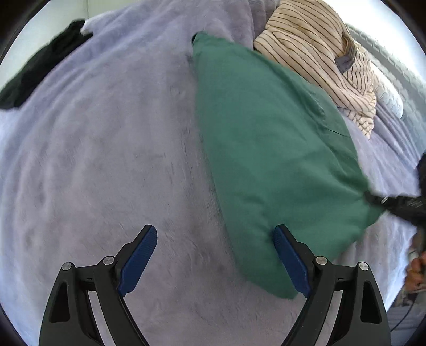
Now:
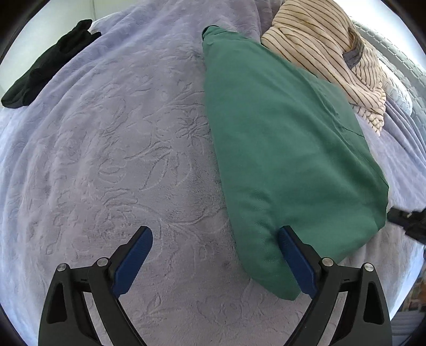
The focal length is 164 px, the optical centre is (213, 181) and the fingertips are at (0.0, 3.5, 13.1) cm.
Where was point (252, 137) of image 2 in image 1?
[244, 143]
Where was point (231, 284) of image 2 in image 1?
[228, 287]
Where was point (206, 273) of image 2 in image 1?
[203, 278]
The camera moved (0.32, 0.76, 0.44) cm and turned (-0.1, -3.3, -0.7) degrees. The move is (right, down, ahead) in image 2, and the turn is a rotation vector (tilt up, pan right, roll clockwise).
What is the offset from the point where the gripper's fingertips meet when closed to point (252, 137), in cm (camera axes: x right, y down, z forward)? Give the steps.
Same point in image 1: (244, 143)
Lens distortion: too large to triangulate
Estimated depth: about 12.7 cm
Right of the camera: about 3.2 cm
Down from the camera: about -3.6 cm
From the fingertips = (right, down, depth) - fingertips = (3.2, -3.6, 12.7) - (0.0, 3.5, 13.1) = (3.2, -7.1, -0.4) cm
Is that point where the fingertips would close? no
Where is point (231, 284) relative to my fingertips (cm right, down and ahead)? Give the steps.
Same point in image 1: (228, 287)
Lens distortion: too large to triangulate
Estimated depth: about 11.4 cm
Right of the camera: about 1.5 cm
Down from the camera: about 8.3 cm
From the fingertips = (right, down, depth) - fingertips = (1.5, 8.3, 11.4) - (0.0, 3.5, 13.1) = (1.5, 4.8, -1.7) cm
Is that point where the fingertips would close? no
